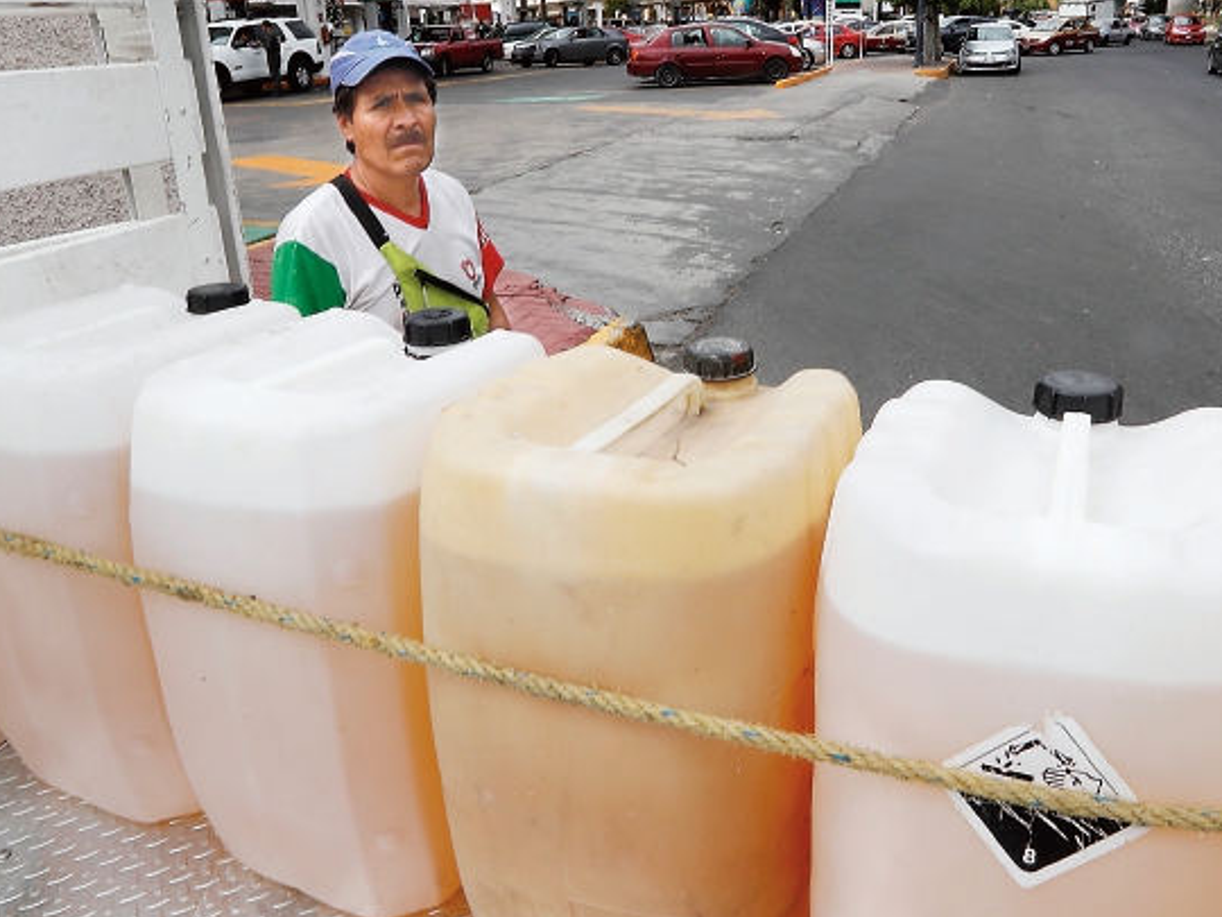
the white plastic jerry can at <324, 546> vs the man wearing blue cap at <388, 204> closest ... the white plastic jerry can
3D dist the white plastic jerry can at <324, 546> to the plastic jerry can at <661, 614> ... 0.360m
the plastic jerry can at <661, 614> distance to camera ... 1.055m
